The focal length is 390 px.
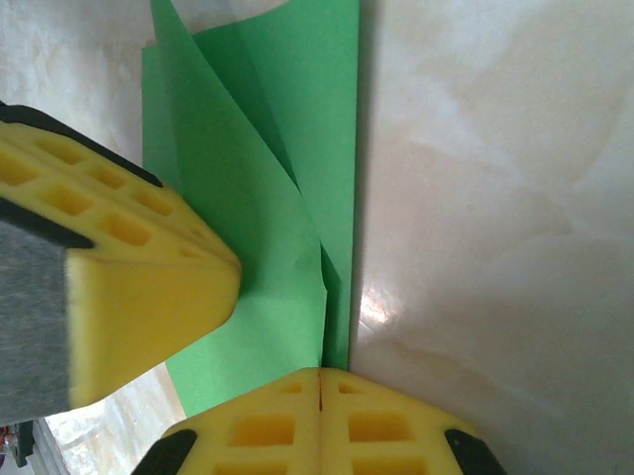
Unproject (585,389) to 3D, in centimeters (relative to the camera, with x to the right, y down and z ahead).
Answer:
(4.1, 2.2, 5.8)

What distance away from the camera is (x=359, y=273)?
8.4 centimetres

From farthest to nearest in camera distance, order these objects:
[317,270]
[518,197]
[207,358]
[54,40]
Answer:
[54,40] → [207,358] → [317,270] → [518,197]

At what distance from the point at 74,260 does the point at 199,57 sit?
0.069 meters

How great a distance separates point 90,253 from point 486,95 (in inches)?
2.81

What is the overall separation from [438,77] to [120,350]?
0.078 meters

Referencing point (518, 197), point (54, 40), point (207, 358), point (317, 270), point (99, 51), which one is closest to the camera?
point (518, 197)

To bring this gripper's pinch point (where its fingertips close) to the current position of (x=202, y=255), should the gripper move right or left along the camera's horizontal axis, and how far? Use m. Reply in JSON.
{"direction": "left", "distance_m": 0.027}

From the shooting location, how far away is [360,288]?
84 mm

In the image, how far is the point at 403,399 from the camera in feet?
0.244

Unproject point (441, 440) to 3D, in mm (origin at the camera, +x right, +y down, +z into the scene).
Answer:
(20, 31, 61)

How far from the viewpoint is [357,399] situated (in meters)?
0.074

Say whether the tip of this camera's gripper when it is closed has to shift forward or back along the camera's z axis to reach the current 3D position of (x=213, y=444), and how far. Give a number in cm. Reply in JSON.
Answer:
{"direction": "back", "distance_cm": 3.3}

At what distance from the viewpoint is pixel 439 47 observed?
6.7 centimetres

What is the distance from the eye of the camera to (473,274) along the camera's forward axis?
0.068m

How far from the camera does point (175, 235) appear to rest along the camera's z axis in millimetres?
88

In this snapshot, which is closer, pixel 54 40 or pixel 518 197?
pixel 518 197

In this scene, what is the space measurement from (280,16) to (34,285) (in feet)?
0.241

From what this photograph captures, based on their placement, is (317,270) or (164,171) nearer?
(317,270)

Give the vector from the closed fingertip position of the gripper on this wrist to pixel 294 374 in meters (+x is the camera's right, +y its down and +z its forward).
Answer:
(-0.006, -0.006, -0.008)

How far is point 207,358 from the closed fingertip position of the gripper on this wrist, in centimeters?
4.9

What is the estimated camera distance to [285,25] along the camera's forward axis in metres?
0.086

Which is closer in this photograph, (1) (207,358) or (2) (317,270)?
(2) (317,270)

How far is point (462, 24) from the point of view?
0.210 feet

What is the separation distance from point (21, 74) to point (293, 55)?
0.771ft

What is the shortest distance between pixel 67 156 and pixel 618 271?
113mm

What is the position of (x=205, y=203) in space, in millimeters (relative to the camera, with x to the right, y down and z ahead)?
(-32, -11, 113)
